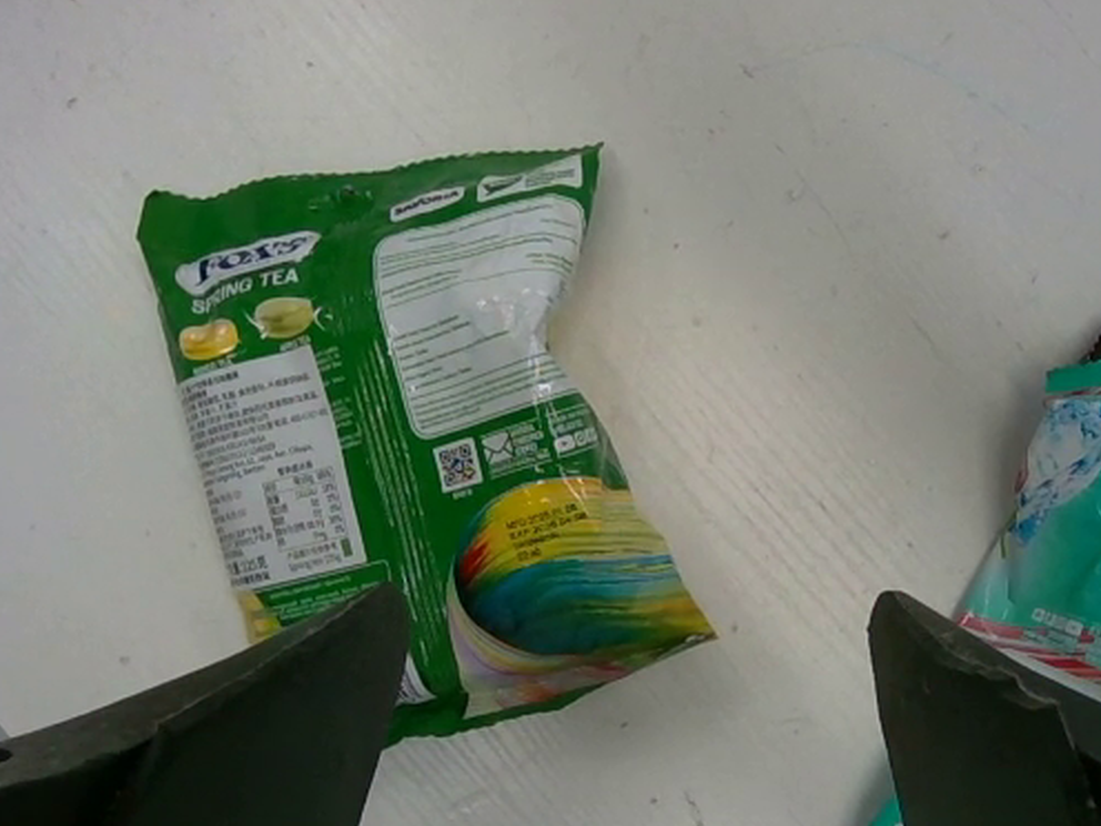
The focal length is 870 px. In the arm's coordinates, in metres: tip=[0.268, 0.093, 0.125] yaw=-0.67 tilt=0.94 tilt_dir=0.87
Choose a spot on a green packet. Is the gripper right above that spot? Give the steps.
Green packet: pixel (389, 425)
Spot straight below the gripper: (637, 595)
Offset right in the image ≈ -0.064 m
Offset up in the image ≈ 0.044 m
Image right, in the arm's axes = (cos(yaw), sin(yaw)) = (cos(-0.67), sin(-0.67)) = (0.784, -0.621)
Image up, in the arm's axes = (-sin(yaw), cos(yaw)) = (0.621, 0.784)
Move = offset right × image right + offset up × image up = -0.064 × (0.784, -0.621) + 0.044 × (0.621, 0.784) = (-0.023, 0.074) m
Target = tip + move = (0.268, 0.093) + (-0.023, 0.074) = (0.245, 0.167) m
Length of the move = √((-0.023)² + 0.074²) = 0.077 m
Lined up (within 0.02 m)? 0.077 ≥ 0.02, so no
